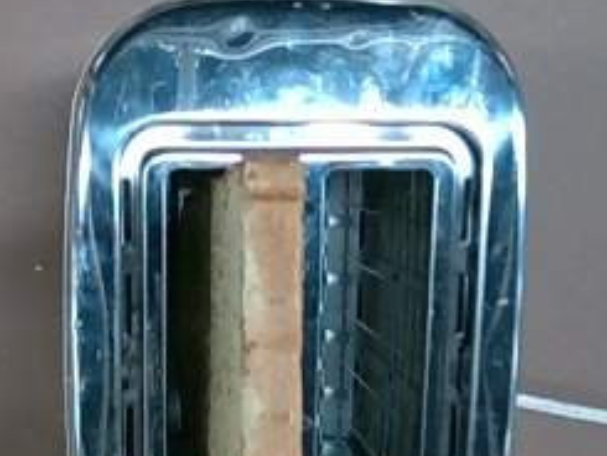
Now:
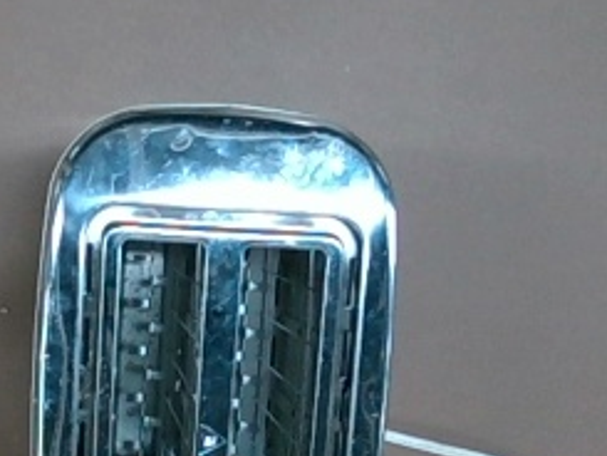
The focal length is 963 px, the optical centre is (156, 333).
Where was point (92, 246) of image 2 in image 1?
[129, 181]
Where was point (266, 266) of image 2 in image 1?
[348, 196]
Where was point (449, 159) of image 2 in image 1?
[568, 58]
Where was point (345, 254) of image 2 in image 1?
[459, 173]
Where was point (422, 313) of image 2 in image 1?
[538, 248]
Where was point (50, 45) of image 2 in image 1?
out of view
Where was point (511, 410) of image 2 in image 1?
out of view
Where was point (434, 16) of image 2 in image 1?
out of view
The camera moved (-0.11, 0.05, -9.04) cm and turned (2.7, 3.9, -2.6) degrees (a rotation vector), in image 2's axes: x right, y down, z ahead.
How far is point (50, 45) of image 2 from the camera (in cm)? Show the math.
Same point in image 1: out of view, so can't triangulate
Estimated depth ≈ 56.2 cm
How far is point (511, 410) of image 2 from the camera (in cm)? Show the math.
Same point in image 1: out of view, so can't triangulate
Estimated depth ≈ 61.1 cm
